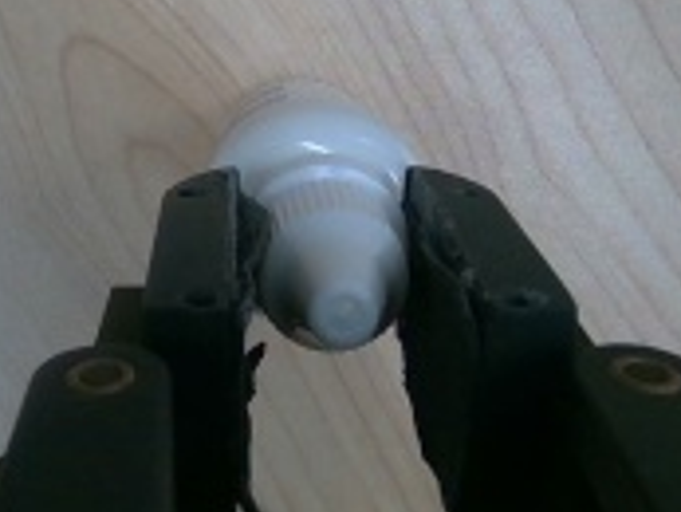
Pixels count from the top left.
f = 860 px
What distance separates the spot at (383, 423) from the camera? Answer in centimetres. 17.8 cm
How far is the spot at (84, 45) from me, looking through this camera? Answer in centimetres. 15.1 cm
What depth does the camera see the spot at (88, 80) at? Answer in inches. 6.0 in
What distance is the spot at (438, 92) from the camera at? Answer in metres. 0.161 m
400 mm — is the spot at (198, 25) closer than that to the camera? yes
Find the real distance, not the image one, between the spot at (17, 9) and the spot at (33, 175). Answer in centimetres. 3.1 cm
